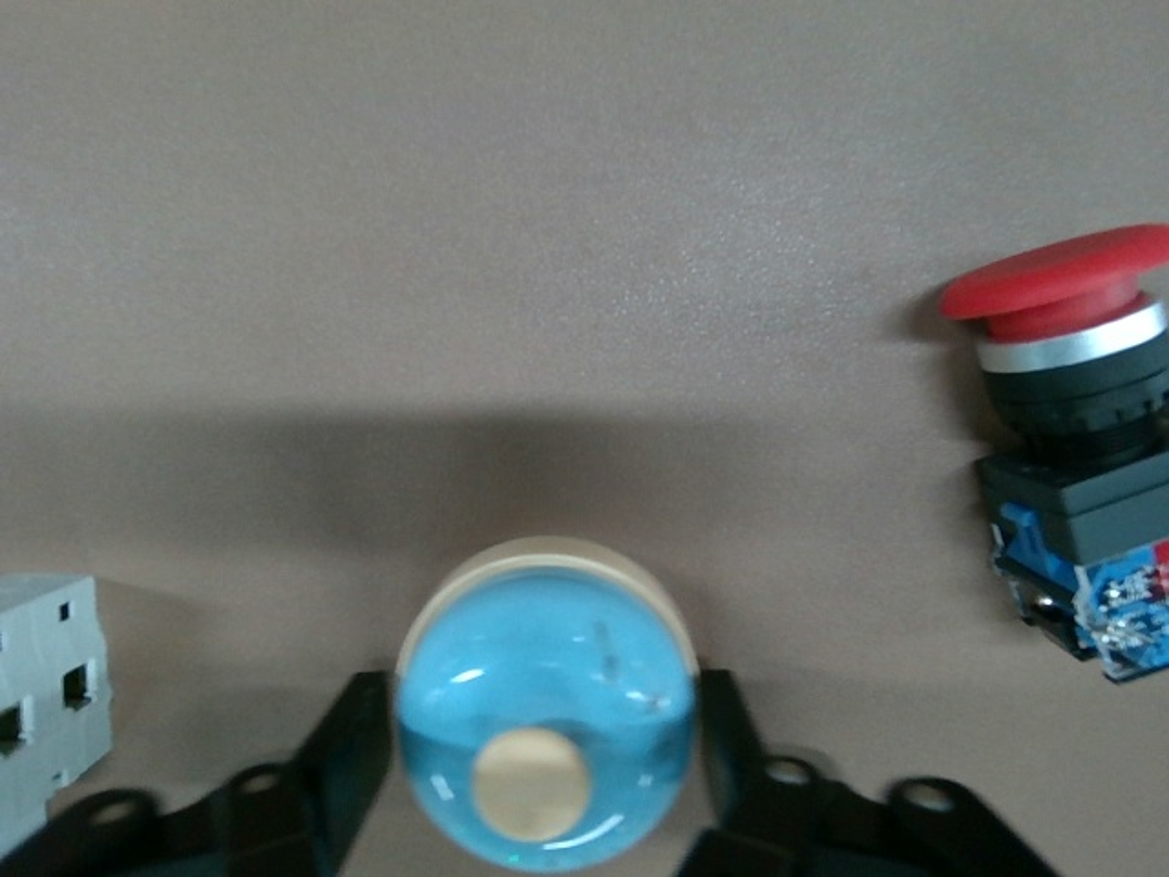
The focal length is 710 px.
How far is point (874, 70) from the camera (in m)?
0.142
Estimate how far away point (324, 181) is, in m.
0.147
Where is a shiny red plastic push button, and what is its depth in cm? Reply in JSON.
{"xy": [1076, 439], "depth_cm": 12.6}
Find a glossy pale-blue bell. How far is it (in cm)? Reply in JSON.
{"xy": [547, 722], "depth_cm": 11.9}
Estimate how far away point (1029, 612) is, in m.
0.147
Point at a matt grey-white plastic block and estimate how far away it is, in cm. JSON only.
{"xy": [48, 686], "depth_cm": 14.3}
